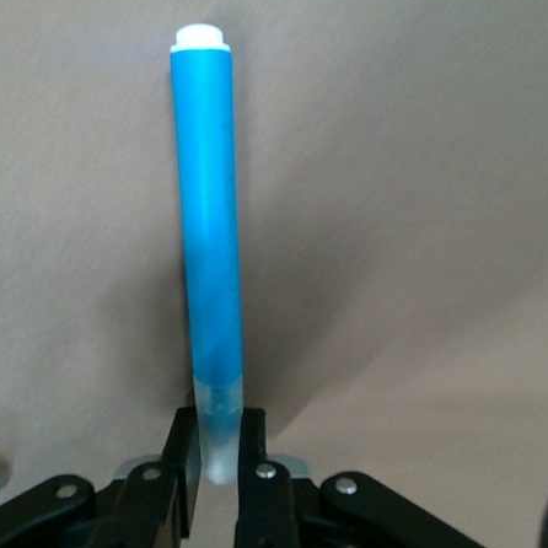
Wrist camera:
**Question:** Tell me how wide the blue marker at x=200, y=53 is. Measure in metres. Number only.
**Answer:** 0.014

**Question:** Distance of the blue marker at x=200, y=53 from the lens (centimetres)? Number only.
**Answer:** 10.9

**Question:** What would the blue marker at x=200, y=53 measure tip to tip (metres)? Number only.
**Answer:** 0.130

